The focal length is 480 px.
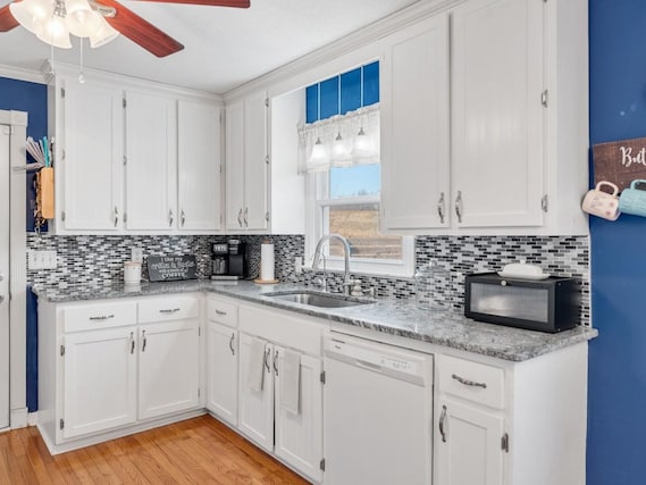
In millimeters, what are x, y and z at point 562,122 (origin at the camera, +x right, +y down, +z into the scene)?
(902, -453, 1820)

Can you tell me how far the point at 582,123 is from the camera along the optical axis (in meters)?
1.93

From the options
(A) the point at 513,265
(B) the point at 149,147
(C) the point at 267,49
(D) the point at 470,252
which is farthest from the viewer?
(B) the point at 149,147

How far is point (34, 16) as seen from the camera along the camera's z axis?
1638 millimetres

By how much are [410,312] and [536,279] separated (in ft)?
2.04

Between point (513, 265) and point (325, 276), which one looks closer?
point (513, 265)

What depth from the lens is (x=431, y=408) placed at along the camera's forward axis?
1856mm

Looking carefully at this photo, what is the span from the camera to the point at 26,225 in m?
3.29

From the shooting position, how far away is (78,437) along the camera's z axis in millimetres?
2947

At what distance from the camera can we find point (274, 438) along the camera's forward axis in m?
2.72

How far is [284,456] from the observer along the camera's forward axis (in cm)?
264

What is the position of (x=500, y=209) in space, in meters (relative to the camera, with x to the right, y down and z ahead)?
(0.72, -0.13, 1.96)

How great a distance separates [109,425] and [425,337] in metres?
2.24

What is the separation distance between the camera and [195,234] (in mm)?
3738

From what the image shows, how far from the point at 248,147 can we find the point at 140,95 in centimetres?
83

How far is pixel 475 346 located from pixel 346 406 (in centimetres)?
78

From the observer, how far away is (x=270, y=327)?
273 centimetres

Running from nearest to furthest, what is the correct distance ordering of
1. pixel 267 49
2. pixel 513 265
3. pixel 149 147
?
pixel 513 265 < pixel 267 49 < pixel 149 147

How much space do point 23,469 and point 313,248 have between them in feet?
7.19

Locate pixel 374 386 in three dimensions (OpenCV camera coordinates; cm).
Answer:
(22, 62, 208)

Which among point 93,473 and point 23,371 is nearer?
point 93,473

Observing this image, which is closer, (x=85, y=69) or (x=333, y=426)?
(x=333, y=426)

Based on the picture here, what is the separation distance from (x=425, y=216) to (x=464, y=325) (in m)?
0.54
